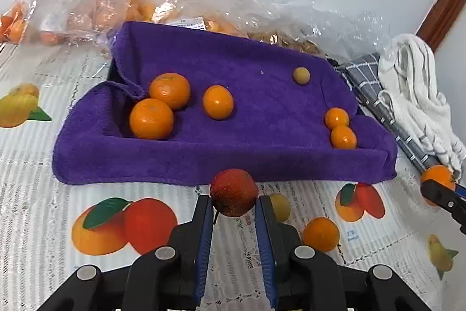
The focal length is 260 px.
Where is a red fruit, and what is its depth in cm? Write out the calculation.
Pixel: (233, 190)
Edges: (226, 170), (241, 215)
Span in the image = sqrt((241 - 226)**2 + (215 - 170)**2) = 47 px
Real span ~ 2.4 cm
Depth = focal length * real span / span in the image = 260 * 2.4 / 47 = 13.3 cm
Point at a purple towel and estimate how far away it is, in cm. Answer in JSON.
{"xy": [275, 135], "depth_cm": 29.0}
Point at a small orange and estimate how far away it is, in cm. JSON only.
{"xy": [152, 118], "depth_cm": 21.4}
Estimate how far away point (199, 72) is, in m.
0.324
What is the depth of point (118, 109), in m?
0.217
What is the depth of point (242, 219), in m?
0.213
